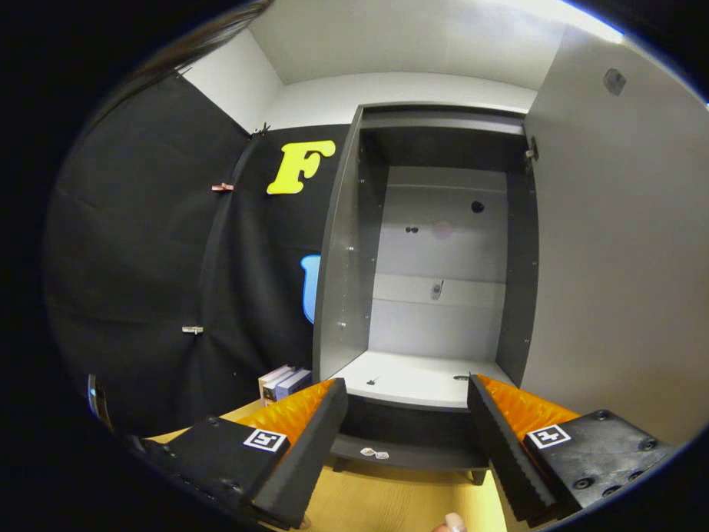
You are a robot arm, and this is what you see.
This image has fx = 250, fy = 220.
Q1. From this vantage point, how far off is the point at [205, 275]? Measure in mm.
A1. The point at [205, 275] sits about 981 mm away.

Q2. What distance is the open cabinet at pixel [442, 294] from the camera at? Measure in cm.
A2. Close to 60.6 cm.

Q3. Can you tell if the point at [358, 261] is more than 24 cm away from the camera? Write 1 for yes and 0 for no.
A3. 1

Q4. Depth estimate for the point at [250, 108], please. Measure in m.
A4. It's about 1.108 m away.

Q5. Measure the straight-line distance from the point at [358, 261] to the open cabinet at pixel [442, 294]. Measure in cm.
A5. I get 24.8 cm.

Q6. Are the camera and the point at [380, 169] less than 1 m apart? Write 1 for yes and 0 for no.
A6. 1

